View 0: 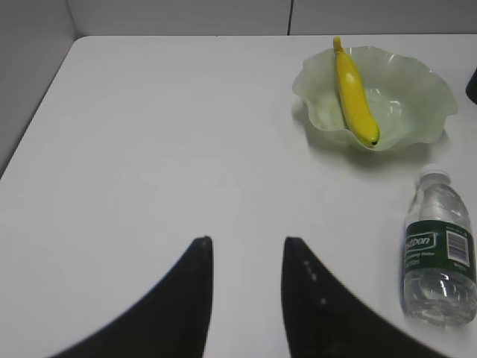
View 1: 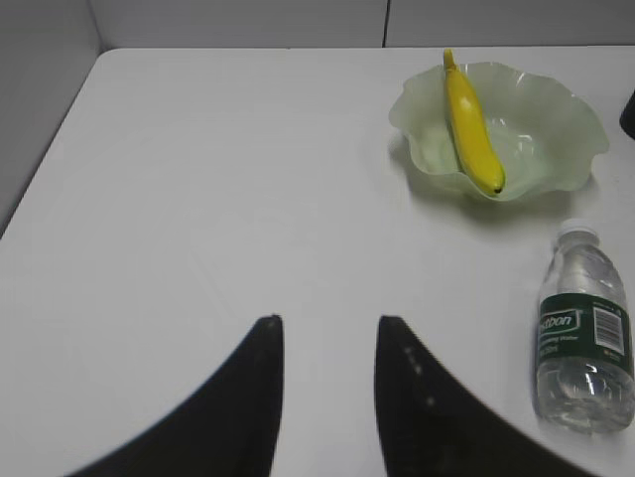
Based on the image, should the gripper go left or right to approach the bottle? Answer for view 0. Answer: Right
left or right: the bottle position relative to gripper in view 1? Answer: Right
